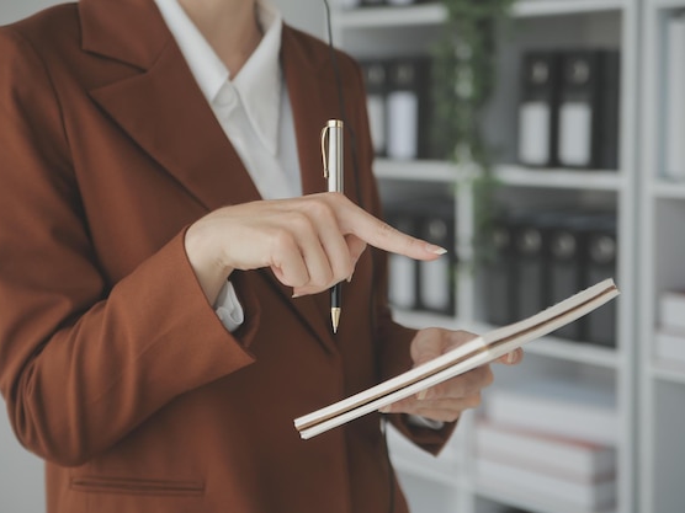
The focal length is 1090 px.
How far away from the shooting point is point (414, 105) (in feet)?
10.1

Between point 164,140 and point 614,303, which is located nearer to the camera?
point 164,140

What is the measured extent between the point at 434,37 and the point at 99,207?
2388mm

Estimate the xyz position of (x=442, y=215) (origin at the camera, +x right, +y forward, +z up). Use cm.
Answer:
(28, 302, 11)

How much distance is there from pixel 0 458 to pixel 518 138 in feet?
5.75

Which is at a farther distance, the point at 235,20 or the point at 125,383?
the point at 235,20

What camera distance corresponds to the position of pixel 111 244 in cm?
109

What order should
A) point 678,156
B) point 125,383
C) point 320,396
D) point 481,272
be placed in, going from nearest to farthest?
1. point 125,383
2. point 320,396
3. point 678,156
4. point 481,272

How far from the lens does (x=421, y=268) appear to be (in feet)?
10.2

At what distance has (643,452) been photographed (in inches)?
101

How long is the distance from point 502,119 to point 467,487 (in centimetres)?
101

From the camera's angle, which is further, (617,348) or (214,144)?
(617,348)

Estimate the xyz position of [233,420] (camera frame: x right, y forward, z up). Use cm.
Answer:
(-11, 112, -17)

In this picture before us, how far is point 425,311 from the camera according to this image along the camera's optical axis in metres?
3.14

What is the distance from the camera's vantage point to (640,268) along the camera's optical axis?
2.53 metres

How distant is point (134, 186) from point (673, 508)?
1.93 meters

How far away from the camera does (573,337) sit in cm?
276

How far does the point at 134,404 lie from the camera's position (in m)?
0.99

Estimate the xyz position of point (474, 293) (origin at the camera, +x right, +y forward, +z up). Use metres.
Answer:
(0.36, 2.97, -0.10)

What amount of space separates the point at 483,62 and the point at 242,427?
1884mm

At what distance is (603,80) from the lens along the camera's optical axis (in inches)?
103

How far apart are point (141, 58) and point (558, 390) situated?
2044mm

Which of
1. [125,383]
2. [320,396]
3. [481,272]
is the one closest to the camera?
[125,383]
